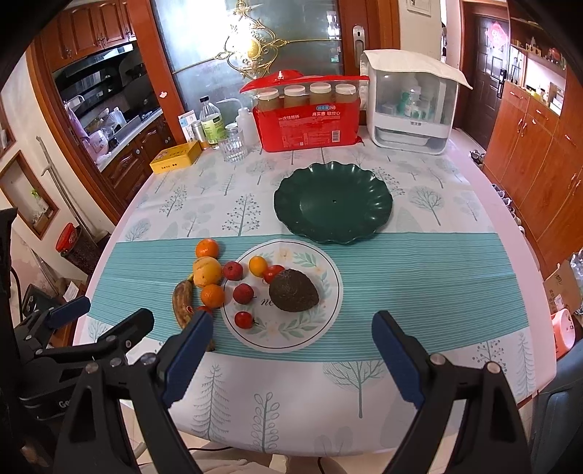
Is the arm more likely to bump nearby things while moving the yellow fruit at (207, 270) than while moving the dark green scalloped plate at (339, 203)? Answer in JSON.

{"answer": "no"}

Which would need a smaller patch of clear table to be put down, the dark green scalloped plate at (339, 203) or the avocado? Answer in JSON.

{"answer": "the avocado"}

